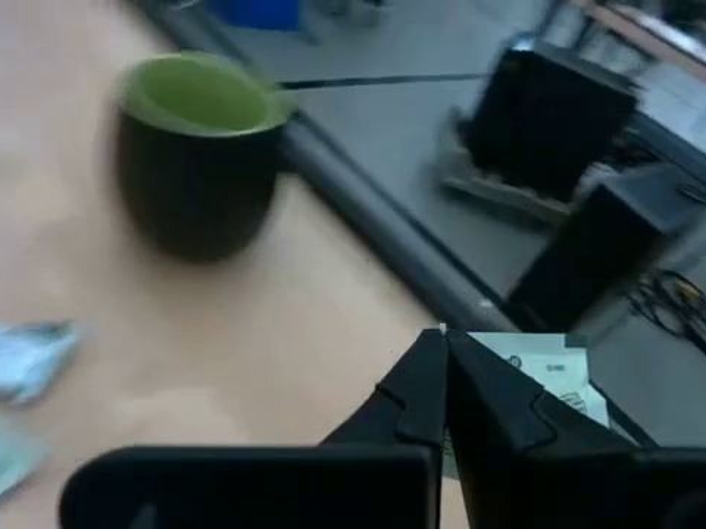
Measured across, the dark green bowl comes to 8.9 centimetres.
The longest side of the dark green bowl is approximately 12.5 centimetres.
